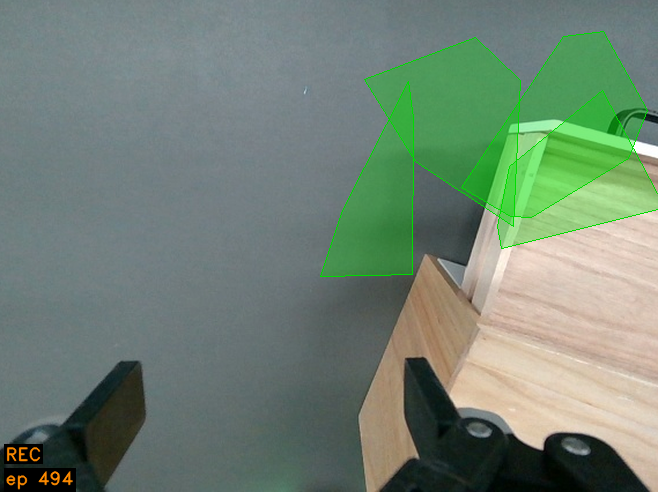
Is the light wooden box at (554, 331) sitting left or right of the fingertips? Going by the photo, right.
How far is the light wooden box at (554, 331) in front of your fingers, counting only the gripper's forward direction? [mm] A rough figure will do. 293 mm.
